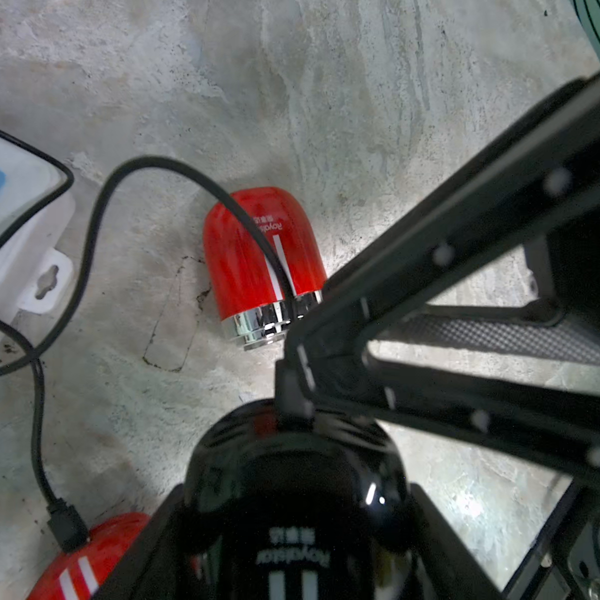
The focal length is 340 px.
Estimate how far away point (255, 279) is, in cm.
15.1
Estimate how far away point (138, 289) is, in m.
0.16
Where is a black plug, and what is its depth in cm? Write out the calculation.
Pixel: (68, 526)
Opposite edges: (54, 502), (79, 547)
Size in pixels = sqrt((79 - 54)^2 + (547 - 502)^2) = 51 px
Real size ≈ 1.9 cm
Distance = focal length * real size / size in pixels = 340 * 1.9 / 51 = 12.7 cm
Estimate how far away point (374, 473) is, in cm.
7.3
